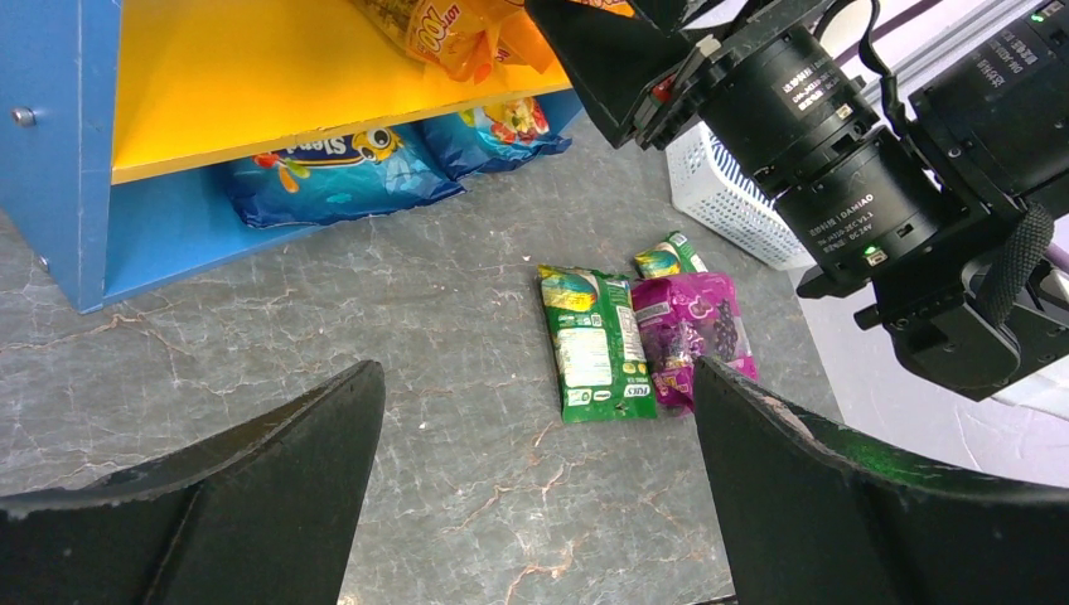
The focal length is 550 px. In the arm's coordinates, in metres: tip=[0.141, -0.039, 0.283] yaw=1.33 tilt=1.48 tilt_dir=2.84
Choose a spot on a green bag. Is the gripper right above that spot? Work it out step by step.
Green bag: at (606, 391)
Going straight down, the gripper lands at: (282, 531)
Error right in the image ~ 0.269 m
Error up in the image ~ 0.159 m
Image right, in the arm's axes = (cos(yaw), sin(yaw)) = (cos(1.33), sin(1.33)) = (0.238, 0.971)
Image up, in the arm's axes = (-sin(yaw), cos(yaw)) = (-0.971, 0.238)
Move = error right * image right + error up * image up = 0.269 * (0.238, 0.971) + 0.159 * (-0.971, 0.238) = (-0.090, 0.299) m
Goal = tip + move = (0.141, -0.039) + (-0.090, 0.299) = (0.051, 0.260) m
Distance to move = sqrt((-0.090)**2 + 0.299**2) = 0.312 m
Lined up (within 0.02 m)? 0.312 >= 0.02, so no
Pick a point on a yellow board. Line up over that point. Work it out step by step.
Yellow board: at (254, 76)
Going straight down, the gripper lands at: (282, 531)
Error right in the image ~ -0.101 m
Error up in the image ~ 0.208 m
Image right, in the arm's axes = (cos(yaw), sin(yaw)) = (cos(1.33), sin(1.33)) = (0.238, 0.971)
Image up, in the arm's axes = (-sin(yaw), cos(yaw)) = (-0.971, 0.238)
Move = error right * image right + error up * image up = -0.101 * (0.238, 0.971) + 0.208 * (-0.971, 0.238) = (-0.226, -0.049) m
Goal = tip + move = (0.141, -0.039) + (-0.226, -0.049) = (-0.085, -0.088) m
Distance to move = sqrt((-0.226)**2 + (-0.049)**2) = 0.231 m
Already lined up (within 0.02 m)? 0.231 >= 0.02, so no
